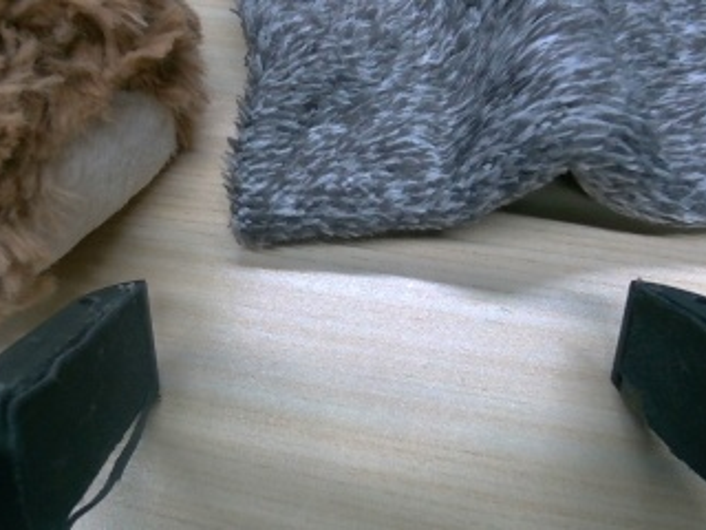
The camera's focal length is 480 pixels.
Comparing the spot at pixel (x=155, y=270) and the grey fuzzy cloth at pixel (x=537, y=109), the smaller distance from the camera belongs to the grey fuzzy cloth at pixel (x=537, y=109).
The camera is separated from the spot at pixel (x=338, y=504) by eighty-nine millimetres.
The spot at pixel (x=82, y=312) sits seventy millimetres from the camera.
